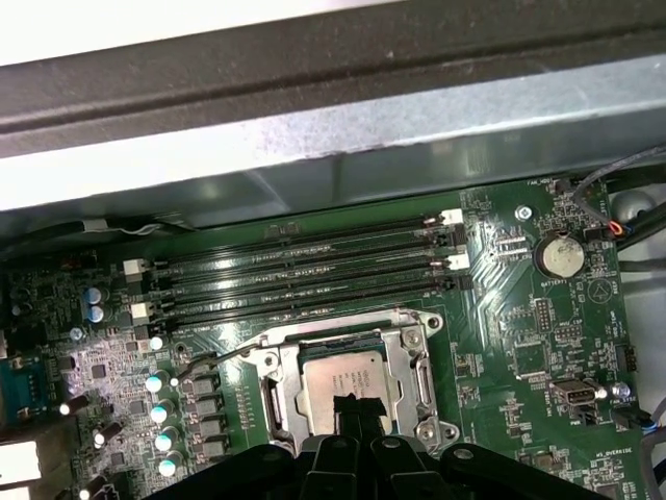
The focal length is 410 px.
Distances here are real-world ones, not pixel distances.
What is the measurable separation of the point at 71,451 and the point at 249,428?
8.8 cm

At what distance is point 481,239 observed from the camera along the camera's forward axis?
0.202 m

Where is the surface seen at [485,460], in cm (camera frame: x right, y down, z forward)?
(3.7, 5.0, 9.9)

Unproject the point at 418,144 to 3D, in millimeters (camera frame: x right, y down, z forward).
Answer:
(12, -15, 56)

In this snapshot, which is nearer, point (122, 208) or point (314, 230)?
point (122, 208)

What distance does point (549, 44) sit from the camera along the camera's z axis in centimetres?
5.3

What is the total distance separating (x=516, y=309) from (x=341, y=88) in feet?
0.589

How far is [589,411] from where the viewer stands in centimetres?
19.5

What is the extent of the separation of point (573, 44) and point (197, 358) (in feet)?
0.640

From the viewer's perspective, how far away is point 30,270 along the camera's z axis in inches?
8.02

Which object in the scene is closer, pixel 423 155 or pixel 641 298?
pixel 423 155

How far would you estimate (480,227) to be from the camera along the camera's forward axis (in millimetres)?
202

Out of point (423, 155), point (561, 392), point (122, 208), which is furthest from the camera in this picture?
point (561, 392)

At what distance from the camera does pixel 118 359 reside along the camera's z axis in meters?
0.203

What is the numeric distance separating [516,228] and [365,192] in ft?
0.277

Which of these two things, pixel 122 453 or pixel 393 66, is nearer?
pixel 393 66

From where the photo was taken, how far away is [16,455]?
17.5 centimetres

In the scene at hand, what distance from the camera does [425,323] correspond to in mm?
201

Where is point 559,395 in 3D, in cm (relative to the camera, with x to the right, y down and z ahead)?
(11.0, 6.8, 19.8)

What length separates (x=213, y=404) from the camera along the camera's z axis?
197mm

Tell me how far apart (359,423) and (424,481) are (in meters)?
0.048

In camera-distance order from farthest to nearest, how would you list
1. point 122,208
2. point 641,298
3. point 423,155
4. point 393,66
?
point 641,298
point 122,208
point 423,155
point 393,66
